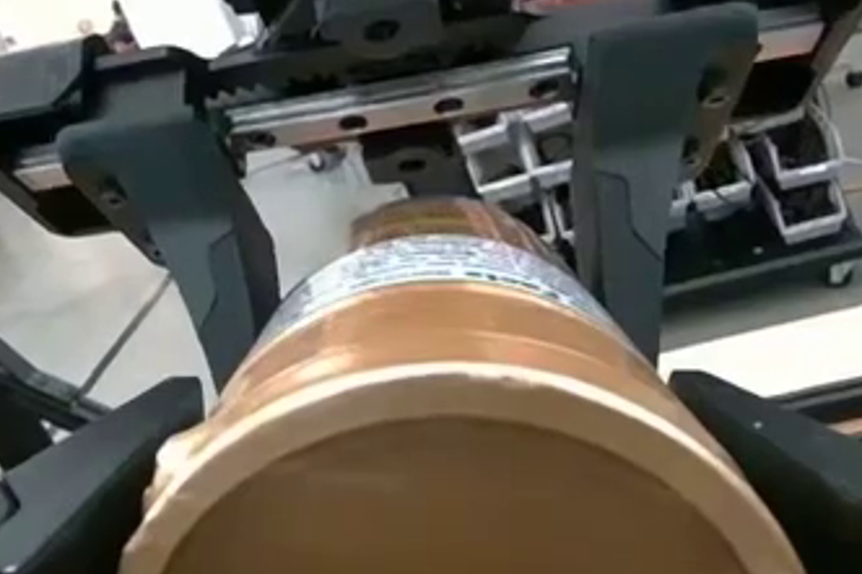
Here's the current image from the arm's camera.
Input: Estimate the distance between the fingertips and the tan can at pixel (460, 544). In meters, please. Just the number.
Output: 0.039
